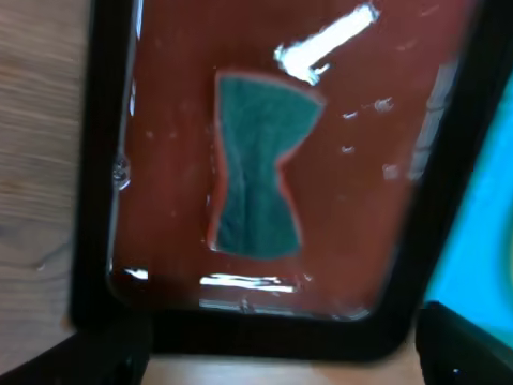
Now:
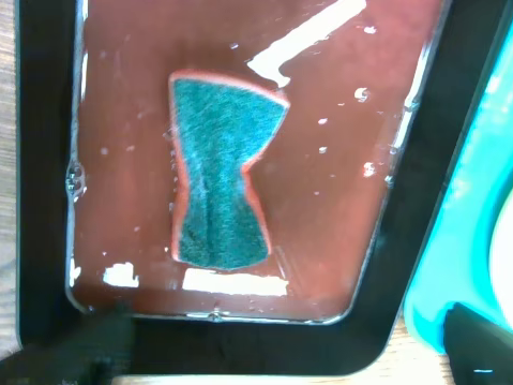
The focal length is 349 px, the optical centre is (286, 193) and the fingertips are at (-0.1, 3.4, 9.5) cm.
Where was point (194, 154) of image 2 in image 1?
[235, 148]
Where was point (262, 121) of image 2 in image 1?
[299, 118]
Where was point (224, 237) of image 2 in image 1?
[260, 227]
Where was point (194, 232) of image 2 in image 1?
[232, 222]
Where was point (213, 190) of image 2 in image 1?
[252, 182]
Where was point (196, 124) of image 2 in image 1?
[238, 120]
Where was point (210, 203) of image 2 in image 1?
[249, 194]
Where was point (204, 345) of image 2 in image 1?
[233, 336]
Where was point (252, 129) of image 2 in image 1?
[289, 125]
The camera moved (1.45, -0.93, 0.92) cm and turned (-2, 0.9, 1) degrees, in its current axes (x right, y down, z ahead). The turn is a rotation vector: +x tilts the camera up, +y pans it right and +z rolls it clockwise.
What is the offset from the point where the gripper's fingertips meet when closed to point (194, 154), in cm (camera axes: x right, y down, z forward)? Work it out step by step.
Match in image 1: (235, 148)
Lens distortion: small
Corrected for the turn = (235, 148) rotated by (2, -0.9, -1) degrees = (228, 136)
Shift in x = 228 - 194 = 34 px
Pixels from centre = 228 - 286 = -58 px
Depth = (focal length × move right - pixels from centre × move ahead) / shift = (349 × 1.45 - (-58) × 0.92) / 34 = (506.05 - (-53.36)) / 34 = 559.41 / 34 = 16.5 cm
Right of the camera = (x - centre x) × depth / focal length = (194 - 286) × 16.5 / 349 = -4.3 cm
Down from the camera = (y - centre y) × depth / focal length = (154 - 193) × 16.5 / 349 = -1.8 cm
Offset = (right, down, depth) - fingertips = (-4.3, -1.8, 16.5) - (-0.1, 3.4, 9.5) = (-4.2, -5.2, 7.0) cm
Would the fingertips close on that exact spot? no
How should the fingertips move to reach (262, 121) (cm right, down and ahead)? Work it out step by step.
Match in image 1: (299, 118)
Lens distortion: small
Corrected for the turn = (299, 118) rotated by (2, -0.9, -1) degrees = (292, 105)
Shift in x = 292 - 262 = 30 px
Pixels from centre = 292 - 286 = 6 px
Depth = (focal length × move right - pixels from centre × move ahead) / shift = (349 × 1.45 - 6 × 0.92) / 30 = (506.05 - 5.52) / 30 = 500.53 / 30 = 16.7 cm
Right of the camera = (x - centre x) × depth / focal length = (262 - 286) × 16.7 / 349 = -1.1 cm
Down from the camera = (y - centre y) × depth / focal length = (121 - 193) × 16.7 / 349 = -3.4 cm
Offset = (right, down, depth) - fingertips = (-1.1, -3.4, 16.7) - (-0.1, 3.4, 9.5) = (-1.0, -6.8, 7.2) cm
Would the fingertips close on that exact spot? no
